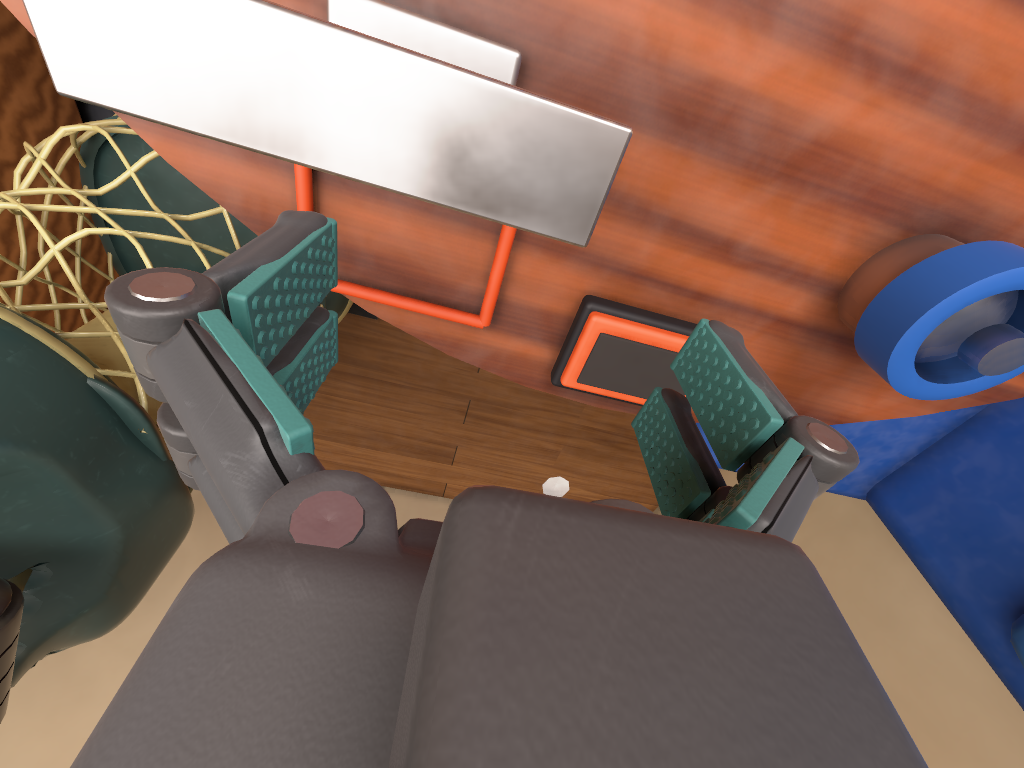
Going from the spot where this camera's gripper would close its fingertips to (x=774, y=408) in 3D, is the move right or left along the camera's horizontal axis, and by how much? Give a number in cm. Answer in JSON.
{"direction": "right", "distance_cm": 6.5}

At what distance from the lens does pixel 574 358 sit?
0.369 metres

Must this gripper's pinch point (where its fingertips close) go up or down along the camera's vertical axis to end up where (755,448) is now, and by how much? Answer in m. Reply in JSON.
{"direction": "down", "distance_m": 0.031}

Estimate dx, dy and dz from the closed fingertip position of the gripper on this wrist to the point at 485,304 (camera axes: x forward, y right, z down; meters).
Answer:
(0.228, -0.024, -0.057)

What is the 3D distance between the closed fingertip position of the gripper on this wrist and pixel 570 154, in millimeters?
86

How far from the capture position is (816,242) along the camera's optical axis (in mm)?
329

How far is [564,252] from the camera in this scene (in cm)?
34.1

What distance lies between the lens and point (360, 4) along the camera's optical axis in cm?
23.7

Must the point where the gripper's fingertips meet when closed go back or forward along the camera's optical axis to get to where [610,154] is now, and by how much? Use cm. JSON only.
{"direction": "forward", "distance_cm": 2.7}

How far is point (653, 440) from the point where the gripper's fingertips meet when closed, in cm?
6.2

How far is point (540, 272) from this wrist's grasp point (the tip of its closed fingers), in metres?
0.235

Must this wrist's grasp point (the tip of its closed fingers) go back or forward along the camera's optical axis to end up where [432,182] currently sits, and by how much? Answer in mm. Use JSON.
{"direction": "forward", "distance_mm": 35}

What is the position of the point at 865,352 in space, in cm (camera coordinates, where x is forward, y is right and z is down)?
(32.5, 28.6, -2.6)

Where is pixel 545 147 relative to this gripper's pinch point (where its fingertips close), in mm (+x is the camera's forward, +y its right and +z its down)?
(26, 14, -80)

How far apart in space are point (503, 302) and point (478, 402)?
43.37 inches

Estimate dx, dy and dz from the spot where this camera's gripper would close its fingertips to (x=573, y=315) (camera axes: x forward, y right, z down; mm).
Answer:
(244, 59, -50)

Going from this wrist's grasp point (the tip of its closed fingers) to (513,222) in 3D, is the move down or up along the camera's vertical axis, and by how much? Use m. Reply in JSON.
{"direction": "up", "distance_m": 0.057}

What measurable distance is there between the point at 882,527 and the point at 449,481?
141.2cm

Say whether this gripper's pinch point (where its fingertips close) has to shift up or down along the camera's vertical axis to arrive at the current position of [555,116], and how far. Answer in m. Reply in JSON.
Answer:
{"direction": "up", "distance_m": 0.088}

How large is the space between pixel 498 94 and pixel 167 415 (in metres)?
0.149
